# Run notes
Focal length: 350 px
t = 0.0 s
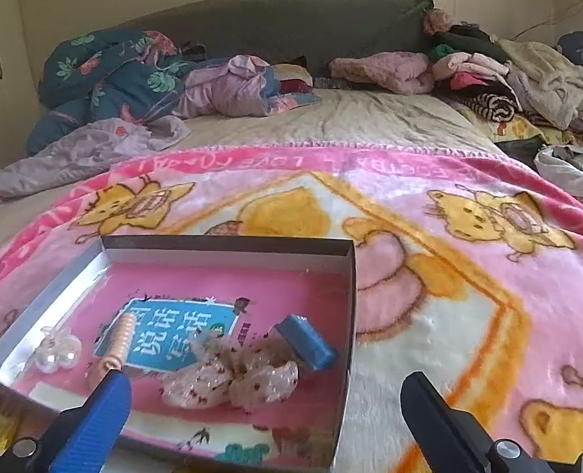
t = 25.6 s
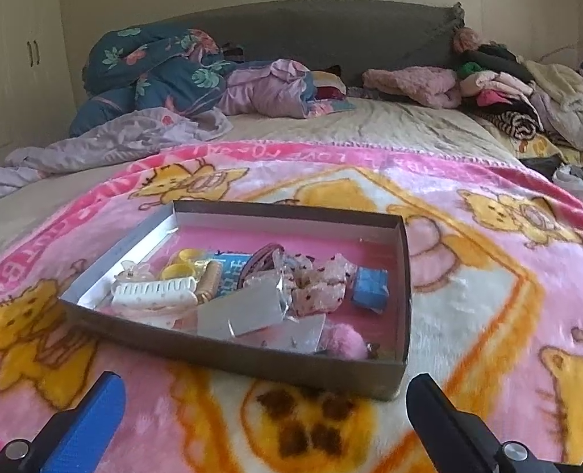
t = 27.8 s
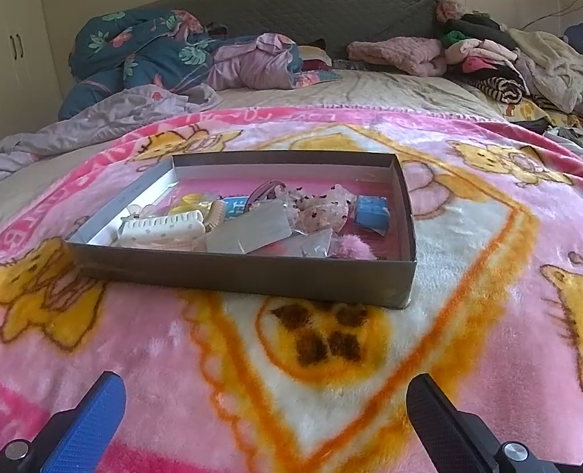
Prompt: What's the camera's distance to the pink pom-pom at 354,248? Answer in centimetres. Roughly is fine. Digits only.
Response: 25

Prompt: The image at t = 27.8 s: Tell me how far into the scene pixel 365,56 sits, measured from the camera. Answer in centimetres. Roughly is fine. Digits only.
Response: 162

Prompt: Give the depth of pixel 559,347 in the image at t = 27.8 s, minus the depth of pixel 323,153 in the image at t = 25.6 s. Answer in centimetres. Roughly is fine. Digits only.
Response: -56

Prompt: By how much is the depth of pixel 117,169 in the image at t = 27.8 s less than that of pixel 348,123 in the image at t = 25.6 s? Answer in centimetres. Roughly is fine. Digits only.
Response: 58

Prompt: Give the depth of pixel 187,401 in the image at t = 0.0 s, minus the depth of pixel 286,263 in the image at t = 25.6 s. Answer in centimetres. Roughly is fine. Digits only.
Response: -15

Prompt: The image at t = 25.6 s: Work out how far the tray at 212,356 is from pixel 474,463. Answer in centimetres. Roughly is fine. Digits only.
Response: 21

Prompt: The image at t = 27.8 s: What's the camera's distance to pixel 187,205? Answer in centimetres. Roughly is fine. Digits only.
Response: 36

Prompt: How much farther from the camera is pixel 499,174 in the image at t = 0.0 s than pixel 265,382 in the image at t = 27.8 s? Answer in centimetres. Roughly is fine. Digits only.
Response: 36

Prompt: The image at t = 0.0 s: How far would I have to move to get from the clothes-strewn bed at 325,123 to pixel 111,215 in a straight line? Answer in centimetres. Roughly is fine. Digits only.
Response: 69

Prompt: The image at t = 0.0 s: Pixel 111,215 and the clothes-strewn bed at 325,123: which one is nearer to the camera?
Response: pixel 111,215

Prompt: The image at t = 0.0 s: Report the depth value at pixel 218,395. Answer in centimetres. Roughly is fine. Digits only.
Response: 20

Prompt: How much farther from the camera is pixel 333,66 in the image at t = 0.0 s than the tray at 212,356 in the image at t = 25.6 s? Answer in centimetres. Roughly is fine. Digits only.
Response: 145

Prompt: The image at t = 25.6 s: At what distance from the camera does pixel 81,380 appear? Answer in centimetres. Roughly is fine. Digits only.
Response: 23

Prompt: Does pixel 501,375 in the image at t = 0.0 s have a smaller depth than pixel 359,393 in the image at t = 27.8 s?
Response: no

